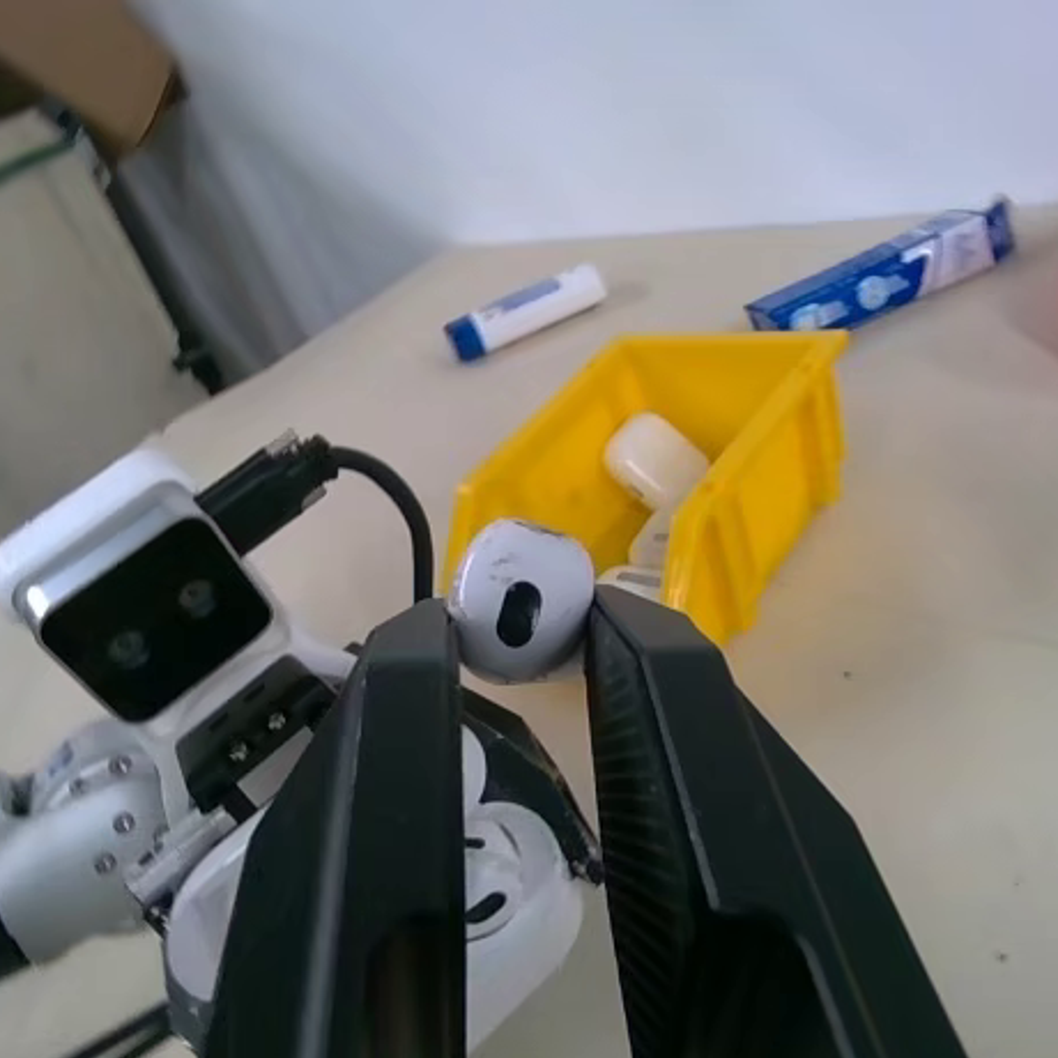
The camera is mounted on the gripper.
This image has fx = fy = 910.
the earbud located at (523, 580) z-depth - 0.10 metres
